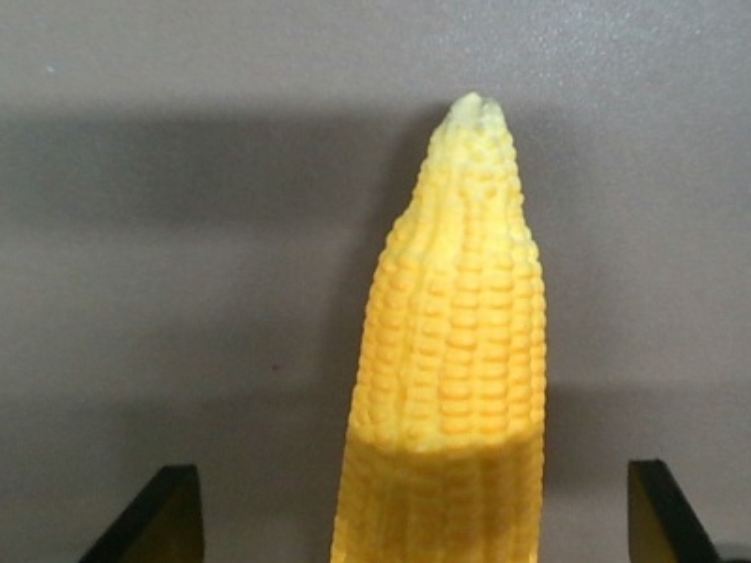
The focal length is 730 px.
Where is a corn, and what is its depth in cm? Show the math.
Position in the image: (442, 486)
Endpoints: (359, 371), (542, 383)
Size in the image = √((542 - 359)² + (383 - 371)²) = 183 px
Physical size ≈ 3.9 cm
Distance = focal length × physical size / size in the image = 730 × 3.9 / 183 = 15.6 cm
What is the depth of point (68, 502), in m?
0.188
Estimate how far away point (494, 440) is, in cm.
14.7
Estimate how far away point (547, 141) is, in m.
0.178
